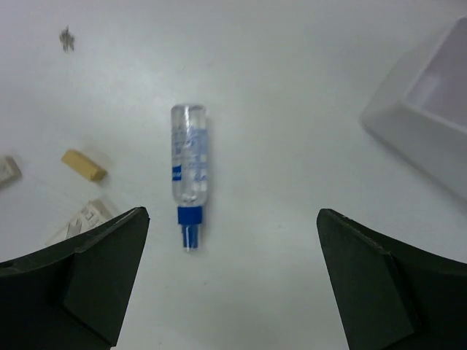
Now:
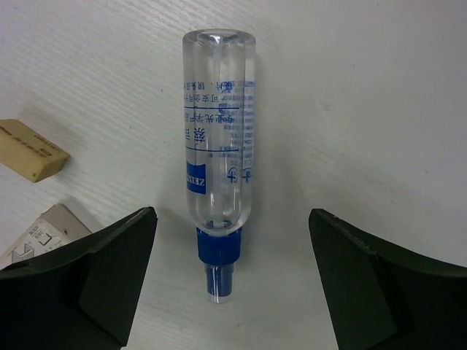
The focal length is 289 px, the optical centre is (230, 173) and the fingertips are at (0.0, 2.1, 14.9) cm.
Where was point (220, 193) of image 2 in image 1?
[189, 182]
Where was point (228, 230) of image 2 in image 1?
[194, 203]
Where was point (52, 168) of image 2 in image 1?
[99, 175]
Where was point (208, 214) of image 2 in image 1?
[183, 194]
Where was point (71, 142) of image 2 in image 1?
[108, 164]
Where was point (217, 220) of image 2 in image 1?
[188, 197]
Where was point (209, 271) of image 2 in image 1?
[184, 230]
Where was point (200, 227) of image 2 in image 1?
[178, 204]
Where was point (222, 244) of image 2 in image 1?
[191, 212]
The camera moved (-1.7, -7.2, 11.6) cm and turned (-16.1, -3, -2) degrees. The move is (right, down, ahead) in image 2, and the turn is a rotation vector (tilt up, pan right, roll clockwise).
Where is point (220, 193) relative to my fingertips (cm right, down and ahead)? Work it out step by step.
Same point in image 1: (189, 182)
Lens distortion: small
Corrected for the turn = (189, 182) rotated by (16.1, 3, 2) degrees = (205, 98)
Disparity in y = 98 - 193 = -95 px
Pixels from centre = 98 - 173 = -75 px
Depth = (focal length * move down - pixels from centre * move ahead) / disparity = (289 * (-7.2) - (-75) * 11.6) / (-95) = (-2080.8 - (-870)) / (-95) = -1210.8 / (-95) = 12.7 cm
Right of the camera = (x - centre x) * depth / focal length = (220 - 230) * 12.7 / 289 = -0.4 cm
Down from the camera = (y - centre y) * depth / focal length = (193 - 173) * 12.7 / 289 = 0.9 cm
From the fingertips = (right, down, depth) - fingertips = (-0.4, 0.9, 12.7) - (0.0, 2.1, 14.9) = (-0.4, -1.2, -2.2) cm
If I closed now, would that point be between the fingertips? no
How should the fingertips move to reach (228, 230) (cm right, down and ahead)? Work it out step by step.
Same point in image 1: (194, 203)
Lens distortion: small
Corrected for the turn = (194, 203) rotated by (16.1, 3, 2) degrees = (209, 120)
Disparity in y = 120 - 230 = -110 px
Pixels from centre = 120 - 173 = -53 px
Depth = (focal length * move down - pixels from centre * move ahead) / disparity = (289 * (-7.2) - (-53) * 11.6) / (-110) = (-2080.8 - (-614.8)) / (-110) = -1466 / (-110) = 13.3 cm
Right of the camera = (x - centre x) * depth / focal length = (228 - 230) * 13.3 / 289 = -0.1 cm
Down from the camera = (y - centre y) * depth / focal length = (230 - 173) * 13.3 / 289 = 2.6 cm
From the fingertips = (right, down, depth) - fingertips = (-0.1, 2.6, 13.3) - (0.0, 2.1, 14.9) = (-0.1, 0.5, -1.6) cm
If I closed now, would that point be between the fingertips? yes
